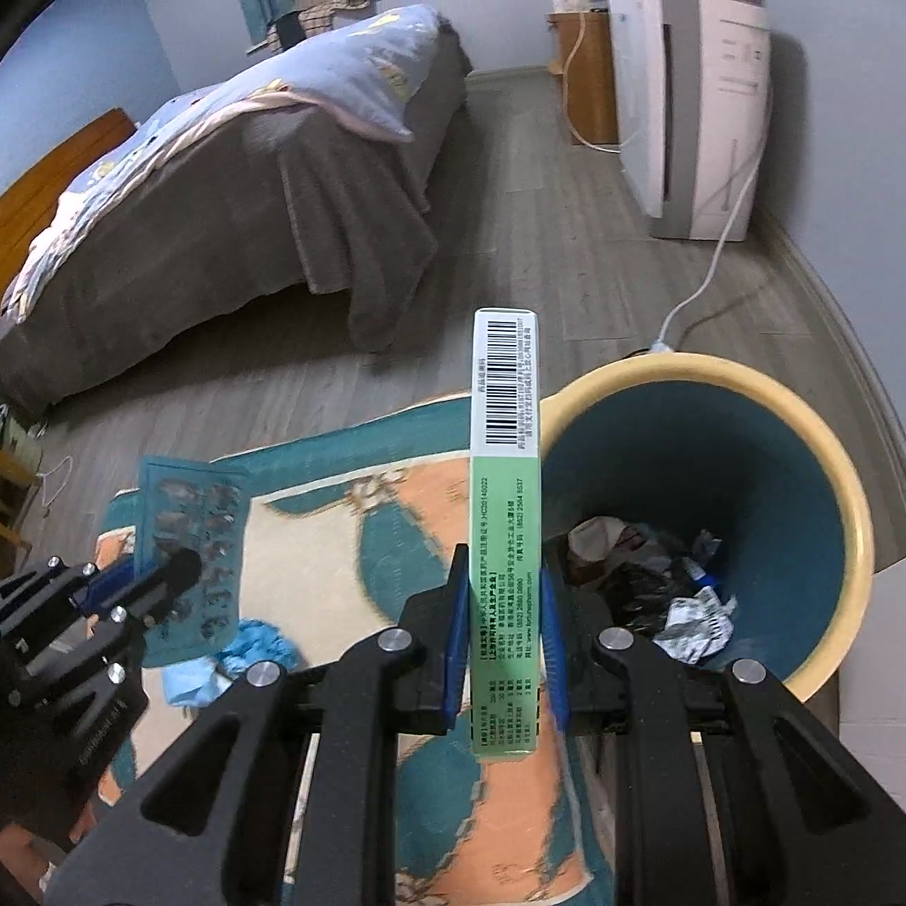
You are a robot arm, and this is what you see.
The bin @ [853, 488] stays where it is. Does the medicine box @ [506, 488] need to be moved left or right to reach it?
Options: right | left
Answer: right
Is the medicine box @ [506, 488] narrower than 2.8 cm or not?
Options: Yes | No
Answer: Yes
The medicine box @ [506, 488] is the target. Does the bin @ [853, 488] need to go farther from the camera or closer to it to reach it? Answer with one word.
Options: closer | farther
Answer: closer
